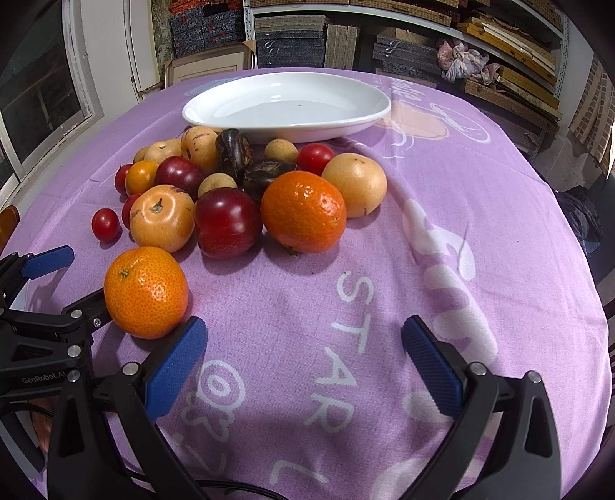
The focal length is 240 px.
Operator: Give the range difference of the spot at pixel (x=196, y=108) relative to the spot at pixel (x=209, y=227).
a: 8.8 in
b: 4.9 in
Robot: b
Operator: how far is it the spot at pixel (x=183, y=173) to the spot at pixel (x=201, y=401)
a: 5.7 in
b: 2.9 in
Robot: a
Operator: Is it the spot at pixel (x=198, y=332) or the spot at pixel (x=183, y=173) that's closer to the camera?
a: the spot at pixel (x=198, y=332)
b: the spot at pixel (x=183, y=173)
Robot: a
